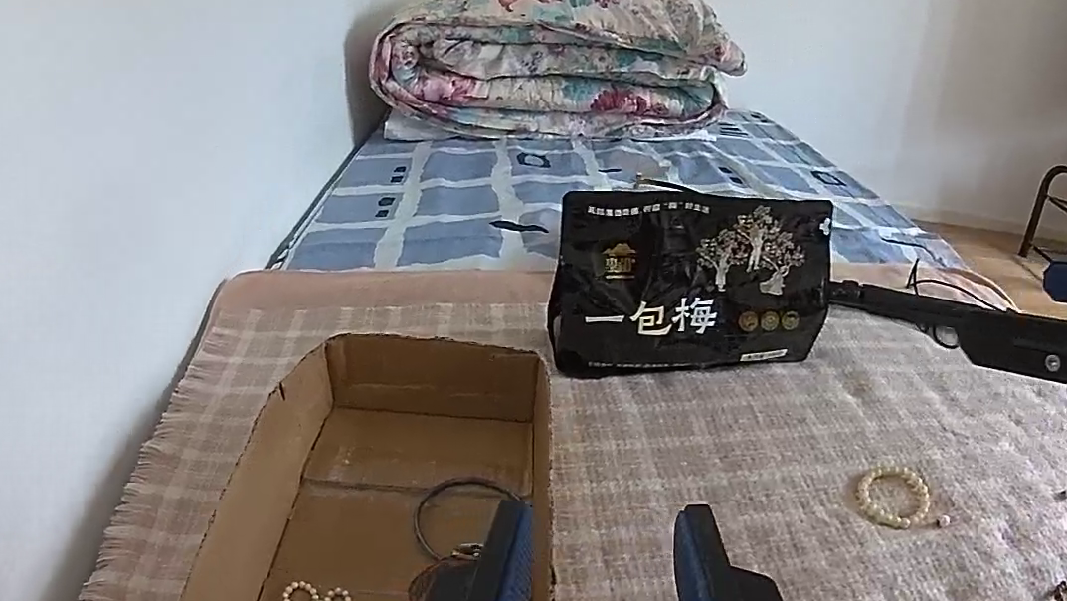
(1) What's the depth of the black snack bag in this frame? I need it in centimetres. Number only.
Solution: 47.5
(2) Calculate the distance from the black snack bag seen at 665,278 to the floral quilt seen at 555,58. I need it in centimetres. Number only.
Solution: 80.9
(3) Is the black snack bag's width bigger than 9.2 cm?
Solution: Yes.
